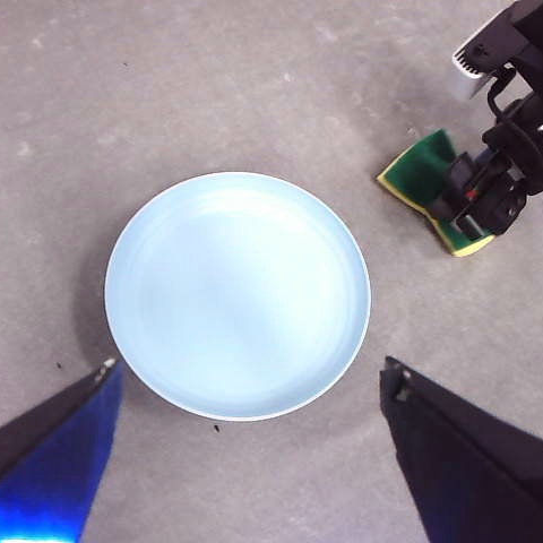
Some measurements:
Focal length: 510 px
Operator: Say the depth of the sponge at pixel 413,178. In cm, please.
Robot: Around 44.2cm
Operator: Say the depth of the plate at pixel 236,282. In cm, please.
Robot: Around 41.2cm
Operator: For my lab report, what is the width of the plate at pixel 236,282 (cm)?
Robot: Around 20.0cm
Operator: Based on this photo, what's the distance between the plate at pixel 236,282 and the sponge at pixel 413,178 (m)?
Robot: Around 0.178m
